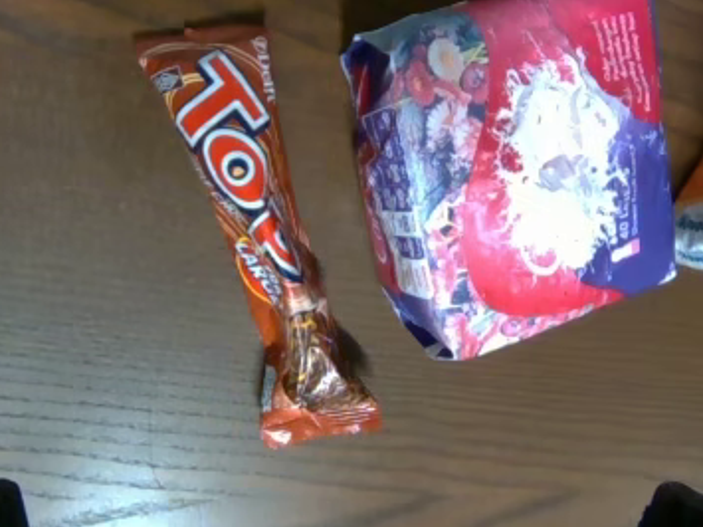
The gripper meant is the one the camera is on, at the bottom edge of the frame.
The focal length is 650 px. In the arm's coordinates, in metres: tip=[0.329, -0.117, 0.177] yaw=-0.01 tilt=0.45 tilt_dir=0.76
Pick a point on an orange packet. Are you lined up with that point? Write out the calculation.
Orange packet: at (204, 64)
Spot straight below the gripper: (186, 305)
Gap right in the picture ~ 0.006 m
Gap up in the picture ~ 0.094 m
Picture right, in the arm's axes = (cos(yaw), sin(yaw)) = (cos(-0.01), sin(-0.01)) = (1.000, -0.010)
Picture up, in the arm's axes = (-sin(yaw), cos(yaw)) = (0.010, 1.000)
Move = gap right * picture right + gap up * picture up = 0.006 * (1.000, -0.010) + 0.094 * (0.010, 1.000) = (0.007, 0.094) m
New position = tip + move = (0.329, -0.117) + (0.007, 0.094) = (0.336, -0.023) m
Distance to move = sqrt(0.007**2 + 0.094**2) = 0.094 m
Lined up (within 0.02 m)? 0.094 >= 0.02, so no
